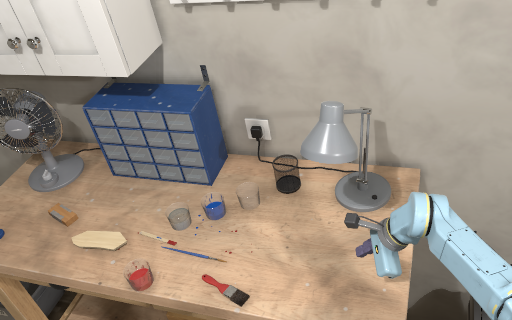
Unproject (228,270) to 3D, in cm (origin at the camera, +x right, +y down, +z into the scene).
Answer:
(-7.6, 30.7, 133.1)

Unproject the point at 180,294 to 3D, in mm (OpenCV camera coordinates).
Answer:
(-204, 363, 1293)

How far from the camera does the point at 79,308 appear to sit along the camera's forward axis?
82.93 inches

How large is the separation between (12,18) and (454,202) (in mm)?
1464

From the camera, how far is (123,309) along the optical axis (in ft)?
6.772

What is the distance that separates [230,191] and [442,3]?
83.6 cm

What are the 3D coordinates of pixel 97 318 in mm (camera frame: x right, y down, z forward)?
(-678, 678, 2050)

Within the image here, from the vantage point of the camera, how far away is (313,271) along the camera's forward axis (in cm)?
128.2

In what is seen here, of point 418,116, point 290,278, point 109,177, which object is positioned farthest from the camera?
point 109,177

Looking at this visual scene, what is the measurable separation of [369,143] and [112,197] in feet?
2.915

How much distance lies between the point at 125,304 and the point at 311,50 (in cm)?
138.4

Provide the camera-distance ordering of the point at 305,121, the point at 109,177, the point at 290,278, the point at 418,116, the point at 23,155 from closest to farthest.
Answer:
the point at 290,278, the point at 418,116, the point at 305,121, the point at 109,177, the point at 23,155

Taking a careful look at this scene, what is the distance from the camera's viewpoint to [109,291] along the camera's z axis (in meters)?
1.373

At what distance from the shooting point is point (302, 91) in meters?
1.480

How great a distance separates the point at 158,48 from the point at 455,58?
892mm

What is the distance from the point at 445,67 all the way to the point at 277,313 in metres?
0.786

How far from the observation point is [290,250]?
135.0cm

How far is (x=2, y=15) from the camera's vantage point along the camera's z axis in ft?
4.473

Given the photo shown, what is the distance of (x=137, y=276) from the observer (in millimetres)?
1339

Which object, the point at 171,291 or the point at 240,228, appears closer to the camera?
the point at 171,291

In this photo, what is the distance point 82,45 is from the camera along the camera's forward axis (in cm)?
135.3

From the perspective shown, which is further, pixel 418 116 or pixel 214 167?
pixel 214 167

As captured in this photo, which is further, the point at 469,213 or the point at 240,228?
the point at 469,213
